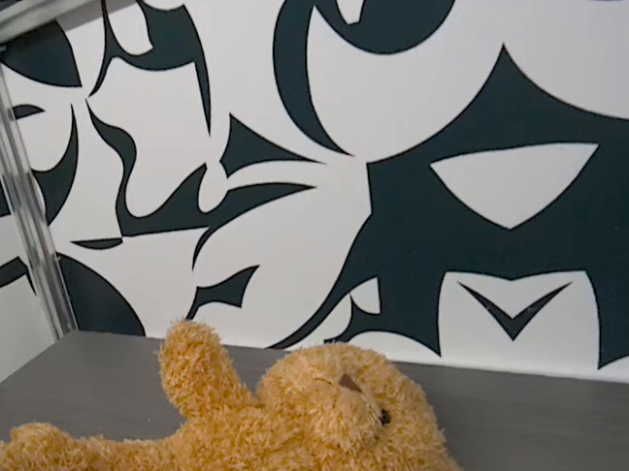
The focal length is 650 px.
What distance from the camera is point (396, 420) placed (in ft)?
1.523

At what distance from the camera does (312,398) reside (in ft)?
1.470

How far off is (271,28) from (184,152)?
0.163 metres

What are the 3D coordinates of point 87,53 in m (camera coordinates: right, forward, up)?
(-0.271, 0.783, 0.208)

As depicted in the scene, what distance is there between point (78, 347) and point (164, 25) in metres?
0.400

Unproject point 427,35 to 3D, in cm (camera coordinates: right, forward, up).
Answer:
(7.9, 63.9, 15.1)

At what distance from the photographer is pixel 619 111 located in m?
0.606

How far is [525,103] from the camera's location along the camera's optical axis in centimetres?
62.6

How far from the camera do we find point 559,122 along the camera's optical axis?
0.621 meters

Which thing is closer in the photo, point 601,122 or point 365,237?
point 601,122

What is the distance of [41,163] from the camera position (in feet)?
2.873

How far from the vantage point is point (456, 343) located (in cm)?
70.6

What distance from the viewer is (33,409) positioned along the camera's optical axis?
70.4 centimetres

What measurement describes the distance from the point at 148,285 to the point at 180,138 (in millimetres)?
199

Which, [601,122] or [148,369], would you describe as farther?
[148,369]

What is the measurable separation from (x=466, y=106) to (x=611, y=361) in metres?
0.235

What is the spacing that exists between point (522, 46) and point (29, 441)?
1.555ft

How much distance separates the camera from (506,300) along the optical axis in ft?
2.219

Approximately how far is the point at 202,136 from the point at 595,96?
35.2 cm

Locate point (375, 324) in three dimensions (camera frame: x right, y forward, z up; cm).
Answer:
(5.5, 73.9, -9.0)
